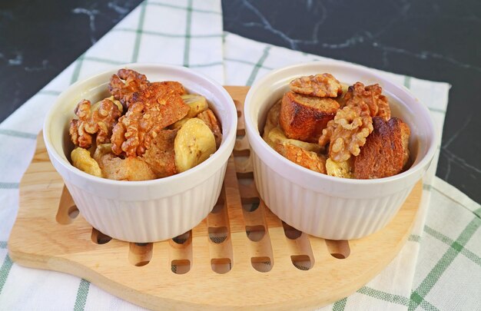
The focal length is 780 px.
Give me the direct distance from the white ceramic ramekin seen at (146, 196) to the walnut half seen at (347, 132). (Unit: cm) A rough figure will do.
The distance is about 10 centimetres.
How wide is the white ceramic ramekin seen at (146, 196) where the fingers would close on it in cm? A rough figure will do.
Maybe 9 centimetres.
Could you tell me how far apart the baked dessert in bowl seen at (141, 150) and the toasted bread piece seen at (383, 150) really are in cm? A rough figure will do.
It comes to 12 centimetres.
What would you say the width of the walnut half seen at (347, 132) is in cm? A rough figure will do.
Close to 2 centimetres.
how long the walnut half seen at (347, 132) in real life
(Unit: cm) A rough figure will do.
Somewhere around 3 centimetres.
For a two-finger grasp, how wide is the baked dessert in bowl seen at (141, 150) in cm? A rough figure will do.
About 9 centimetres across.
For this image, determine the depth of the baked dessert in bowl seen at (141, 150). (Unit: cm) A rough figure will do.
Somewhere near 37 centimetres.
